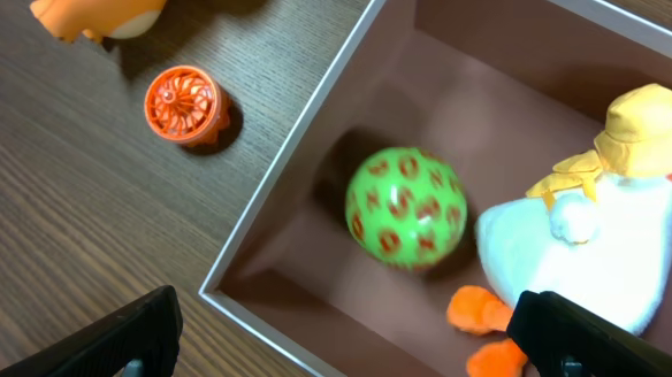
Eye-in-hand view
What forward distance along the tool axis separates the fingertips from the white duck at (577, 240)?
0.062 m

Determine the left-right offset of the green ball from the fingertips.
right: 0.020 m

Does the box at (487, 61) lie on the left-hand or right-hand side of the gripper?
right

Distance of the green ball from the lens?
0.177 m

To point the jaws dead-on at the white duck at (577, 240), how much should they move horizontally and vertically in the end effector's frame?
right: 0.092 m and down: 0.024 m

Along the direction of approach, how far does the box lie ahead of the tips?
0.182 m

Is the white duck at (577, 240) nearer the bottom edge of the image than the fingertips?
no

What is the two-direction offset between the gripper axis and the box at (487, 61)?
right: 0.081 m and up: 0.034 m

